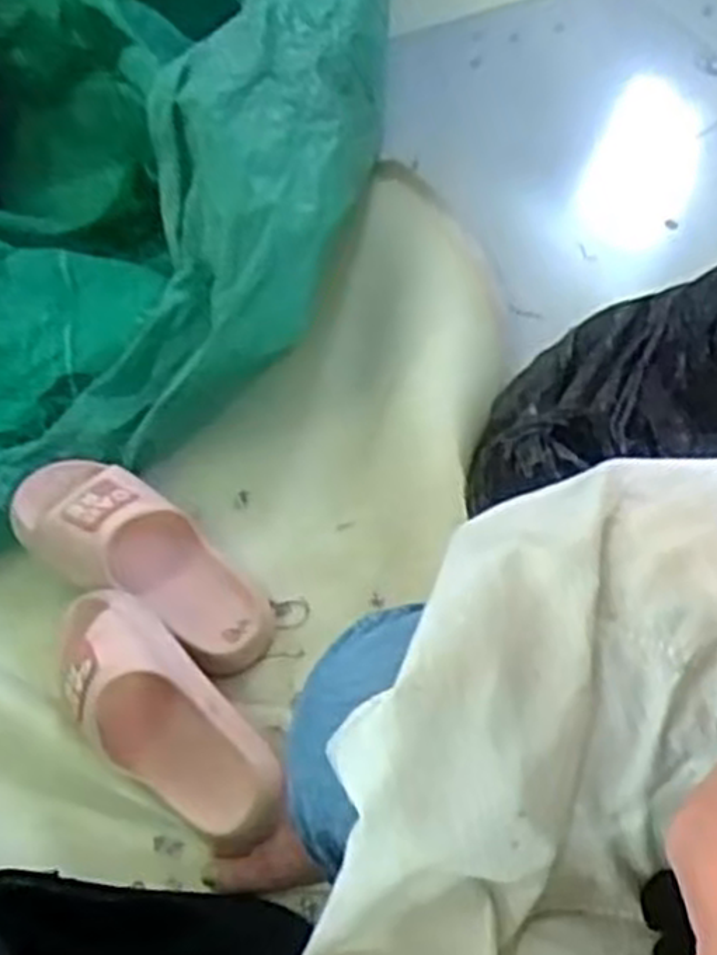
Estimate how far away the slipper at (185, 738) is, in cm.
83.8
